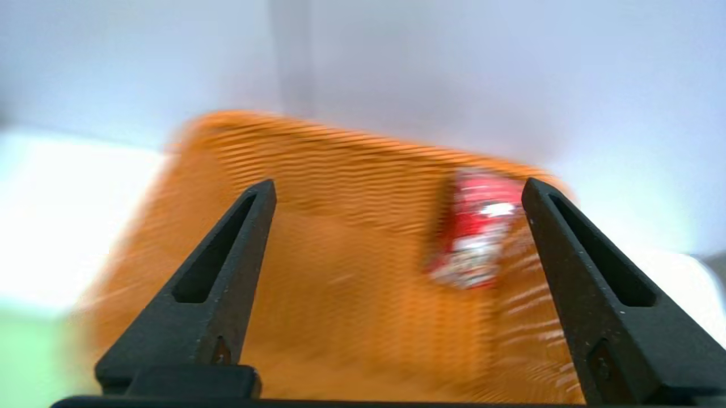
depth of the spot at pixel (551, 108): 251 mm.
the spot at pixel (233, 118) → the spot at pixel (161, 77) length: 65 mm.
distance the spot at pixel (668, 120) to the spot at pixel (37, 117): 544 mm.
the spot at pixel (161, 77)-to-spot at pixel (676, 297) depth gap: 56 mm.
the spot at pixel (233, 118) distance to camera: 286 mm.
distance from camera to the spot at pixel (668, 120): 244 mm.
